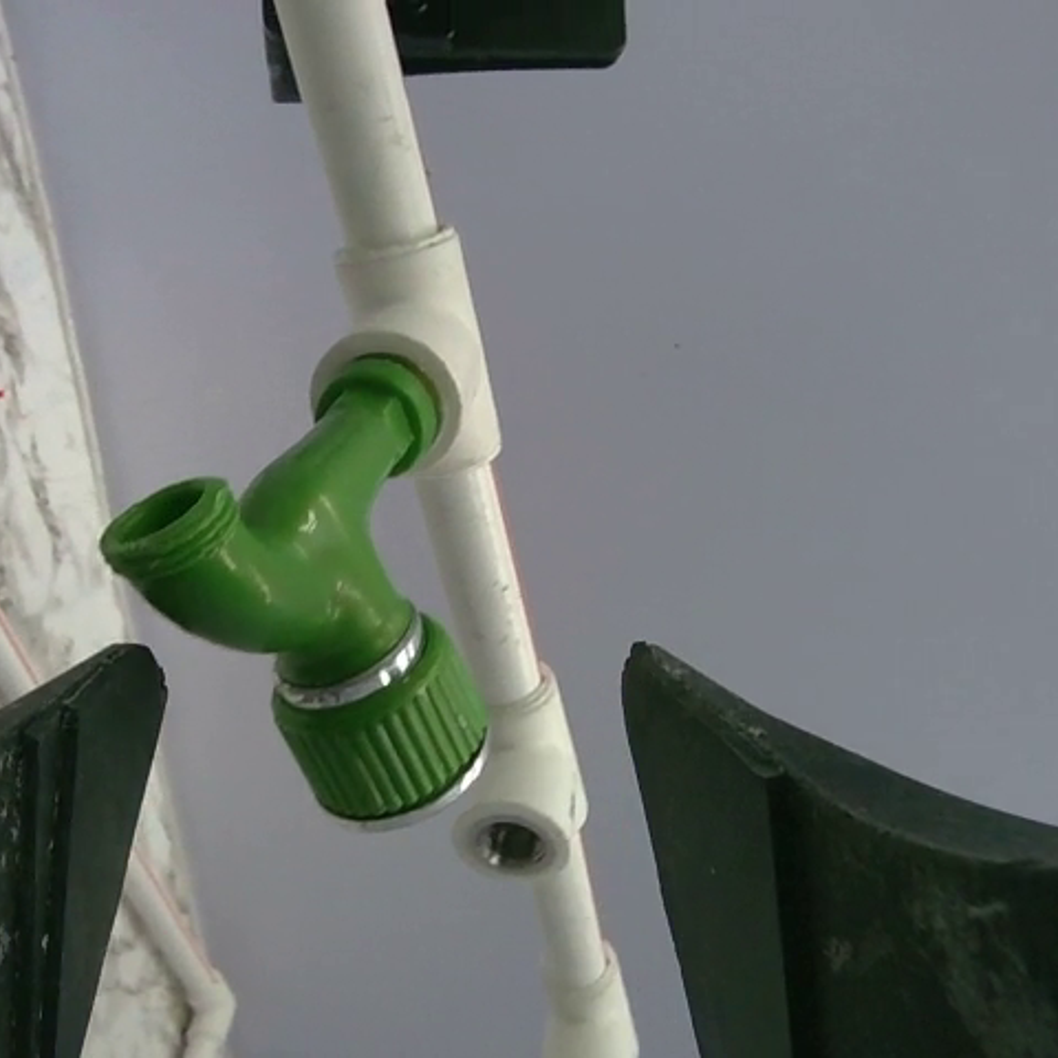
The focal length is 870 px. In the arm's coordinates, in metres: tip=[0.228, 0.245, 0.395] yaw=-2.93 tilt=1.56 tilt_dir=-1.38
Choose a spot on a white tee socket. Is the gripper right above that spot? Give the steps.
White tee socket: pixel (419, 358)
Spot straight below the gripper: (348, 653)
Offset right in the image ≈ 0.006 m
Offset up in the image ≈ 0.082 m
Image right, in the arm's axes = (cos(yaw), sin(yaw)) = (cos(-2.93), sin(-2.93)) = (-0.978, -0.210)
Image up, in the arm's axes = (-sin(yaw), cos(yaw)) = (0.210, -0.978)
Move = offset right · image right + offset up · image up = 0.006 · (-0.978, -0.210) + 0.082 · (0.210, -0.978) = (0.011, -0.081) m
New position = tip + move = (0.228, 0.245) + (0.011, -0.081) = (0.239, 0.164) m
Length of the move = √(0.011² + (-0.081)²) = 0.082 m
Lined up (within 0.02 m)? 0.082 ≥ 0.02, so no
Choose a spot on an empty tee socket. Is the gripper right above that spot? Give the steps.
Empty tee socket: pixel (510, 834)
Spot straight below the gripper: (348, 653)
Offset right in the image ≈ 0.156 m
Offset up in the image ≈ 0.023 m, after correcting for the viewing angle (in raw pixels, the point is below the landing spot)
Image right, in the arm's axes = (cos(yaw), sin(yaw)) = (cos(-2.93), sin(-2.93)) = (-0.978, -0.210)
Image up, in the arm's axes = (-sin(yaw), cos(yaw)) = (0.210, -0.978)
Move = offset right · image right + offset up · image up = 0.156 · (-0.978, -0.210) + 0.023 · (0.210, -0.978) = (-0.148, -0.055) m
New position = tip + move = (0.228, 0.245) + (-0.148, -0.055) = (0.080, 0.190) m
Length of the move = √((-0.148)² + (-0.055)²) = 0.158 m
Lined up (within 0.02 m)? 0.158 ≥ 0.02, so no
